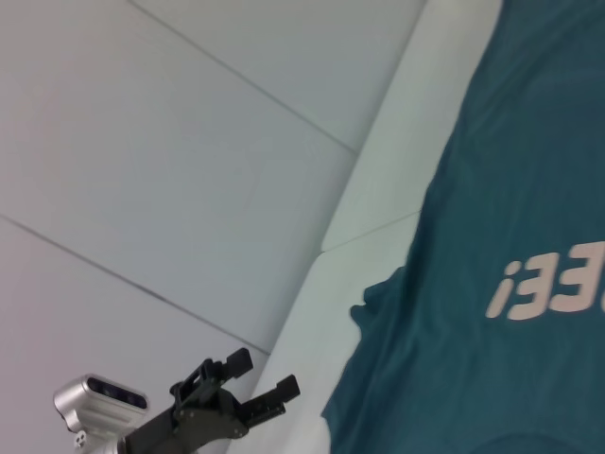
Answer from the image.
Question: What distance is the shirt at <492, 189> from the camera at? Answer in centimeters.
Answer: 54.7 centimeters

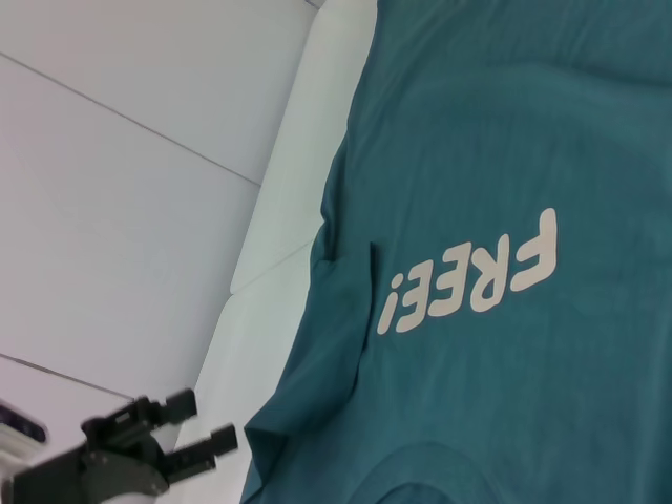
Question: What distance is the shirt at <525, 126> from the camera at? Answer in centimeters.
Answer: 43.2 centimeters

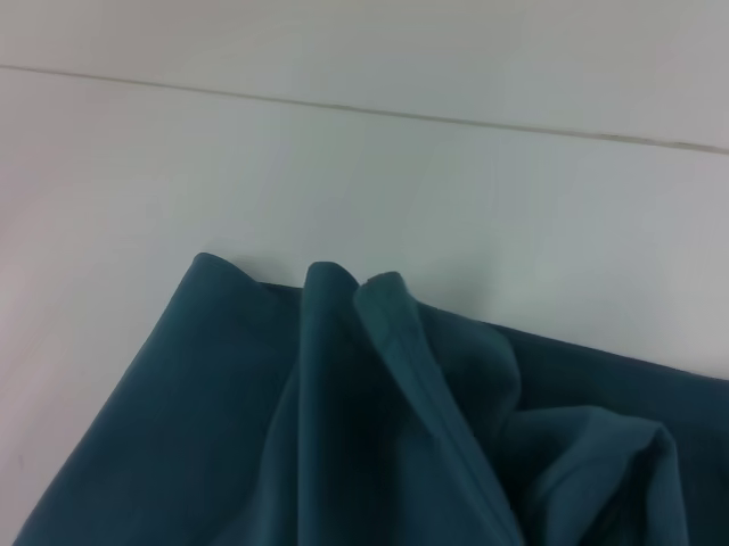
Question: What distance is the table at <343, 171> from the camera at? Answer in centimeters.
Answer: 35.0 centimeters

